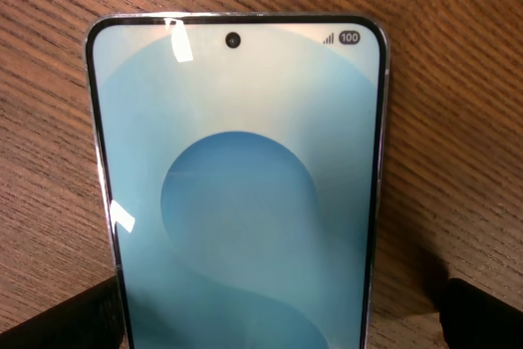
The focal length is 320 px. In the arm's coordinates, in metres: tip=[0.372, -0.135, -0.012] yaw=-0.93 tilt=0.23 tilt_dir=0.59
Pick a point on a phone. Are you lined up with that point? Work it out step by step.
Phone: at (237, 98)
Where the gripper would land: (287, 294)
Gap right in the image ≈ -0.012 m
Gap up in the image ≈ 0.056 m
Image right, in the arm's axes = (cos(yaw), sin(yaw)) = (cos(-0.93), sin(-0.93)) = (0.598, -0.802)
Image up, in the arm's axes = (-sin(yaw), cos(yaw)) = (0.802, 0.598)
Move = gap right · image right + gap up · image up = -0.012 · (0.598, -0.802) + 0.056 · (0.802, 0.598) = (0.038, 0.043) m
Target = tip + move = (0.372, -0.135) + (0.038, 0.043) = (0.410, -0.092) m
Length of the move = √(0.038² + 0.043²) = 0.057 m
Lined up (within 0.02 m)? 0.057 ≥ 0.02, so no
